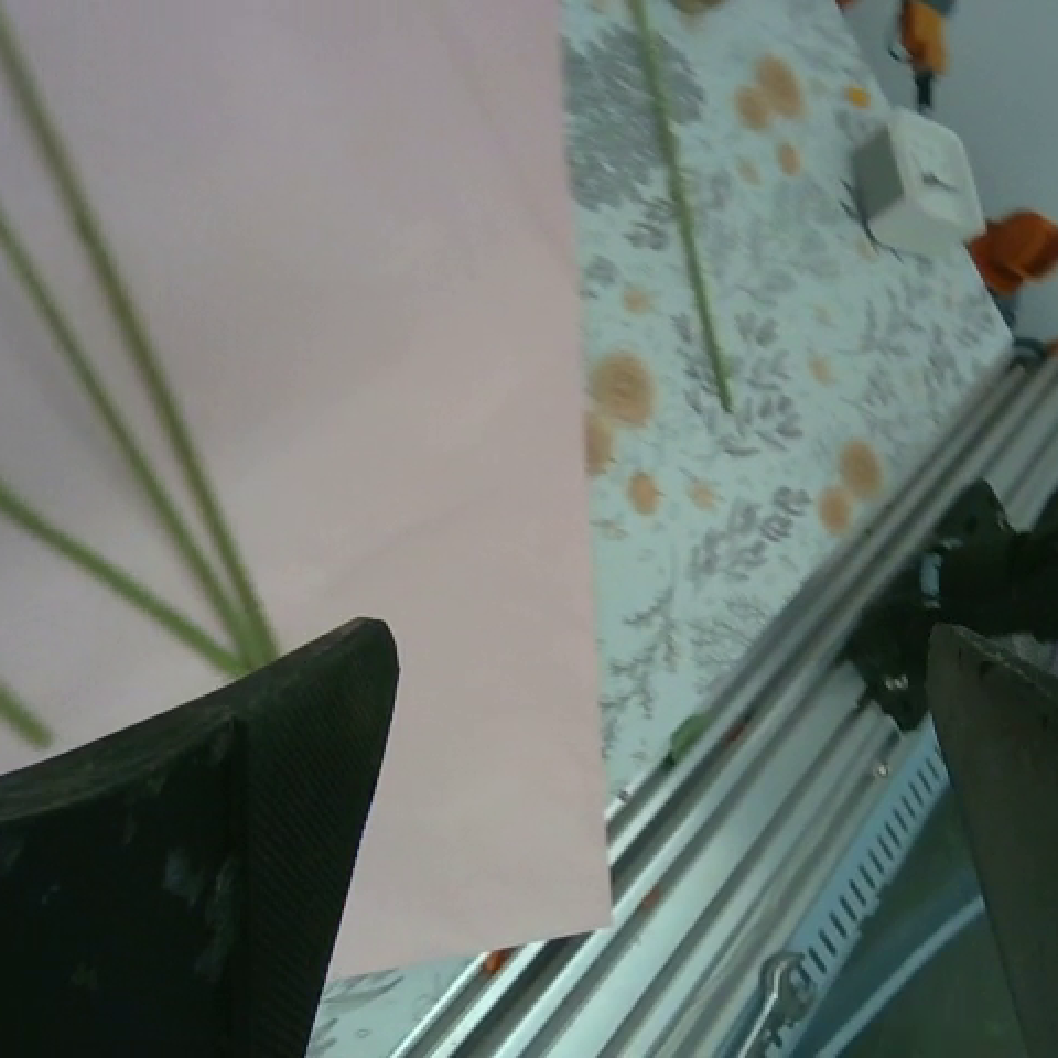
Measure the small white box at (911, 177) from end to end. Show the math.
Physical span ≈ 10.3 cm
Endpoints: (894, 109), (931, 254)
Span in the image = √((931 - 894)² + (254 - 109)²) = 150 px
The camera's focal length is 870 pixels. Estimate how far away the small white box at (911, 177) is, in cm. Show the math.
Distance = focal length × physical span / span in the image = 870 × 10.3 / 150 = 59.7 cm
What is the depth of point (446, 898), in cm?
33.4
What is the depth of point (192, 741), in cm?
9.2
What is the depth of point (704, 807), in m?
0.419
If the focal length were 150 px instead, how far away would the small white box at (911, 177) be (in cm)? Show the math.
Distance = focal length × physical span / span in the image = 150 × 10.3 / 150 = 10.3 cm
